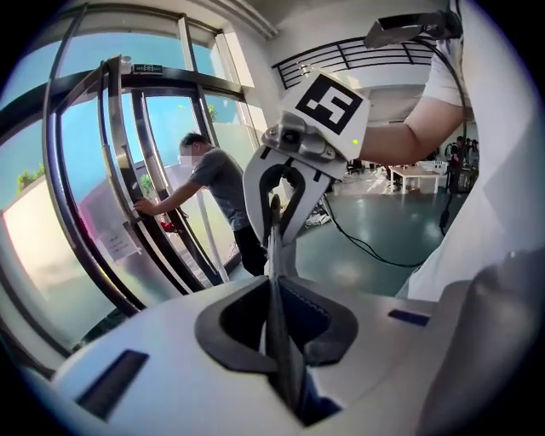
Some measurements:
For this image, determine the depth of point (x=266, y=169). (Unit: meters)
0.135m
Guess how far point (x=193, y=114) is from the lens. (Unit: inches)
44.8in
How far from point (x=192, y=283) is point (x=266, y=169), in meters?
1.527m
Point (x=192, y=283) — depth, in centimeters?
116.8cm
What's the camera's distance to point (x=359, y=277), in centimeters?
108.4cm
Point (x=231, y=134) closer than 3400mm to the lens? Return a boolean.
true
